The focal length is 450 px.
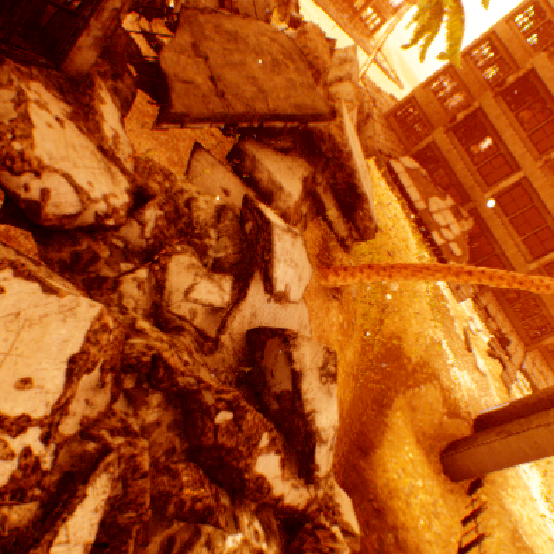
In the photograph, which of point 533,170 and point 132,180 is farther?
point 533,170

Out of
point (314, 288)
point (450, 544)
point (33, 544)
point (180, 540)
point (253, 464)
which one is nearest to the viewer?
point (33, 544)

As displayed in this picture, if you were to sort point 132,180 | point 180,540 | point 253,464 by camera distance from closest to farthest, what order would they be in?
point 180,540 < point 253,464 < point 132,180

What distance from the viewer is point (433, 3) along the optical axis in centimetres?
2105

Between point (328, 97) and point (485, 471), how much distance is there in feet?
46.4

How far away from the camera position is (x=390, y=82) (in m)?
52.9

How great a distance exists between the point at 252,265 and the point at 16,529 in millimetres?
4581

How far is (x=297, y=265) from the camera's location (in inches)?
292

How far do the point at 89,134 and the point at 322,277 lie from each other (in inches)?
224

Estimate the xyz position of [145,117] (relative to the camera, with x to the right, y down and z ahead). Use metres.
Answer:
(-2.32, -2.77, 8.09)

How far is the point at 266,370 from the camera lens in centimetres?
619

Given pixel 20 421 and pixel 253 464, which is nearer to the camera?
pixel 20 421

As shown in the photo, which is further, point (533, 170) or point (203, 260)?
point (533, 170)

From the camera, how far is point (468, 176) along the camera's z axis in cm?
2815

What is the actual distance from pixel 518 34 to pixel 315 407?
3413cm

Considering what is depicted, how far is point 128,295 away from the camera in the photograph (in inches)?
208

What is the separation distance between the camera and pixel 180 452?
14.3ft

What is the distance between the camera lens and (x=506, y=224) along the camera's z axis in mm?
27447

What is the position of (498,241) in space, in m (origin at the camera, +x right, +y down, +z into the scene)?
(13.18, -2.02, 27.51)

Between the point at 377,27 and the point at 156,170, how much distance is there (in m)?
53.9

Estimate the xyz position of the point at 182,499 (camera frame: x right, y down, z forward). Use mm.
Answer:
(-866, 2037, 3921)

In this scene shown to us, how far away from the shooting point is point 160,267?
602 cm

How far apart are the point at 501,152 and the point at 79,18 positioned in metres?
27.0
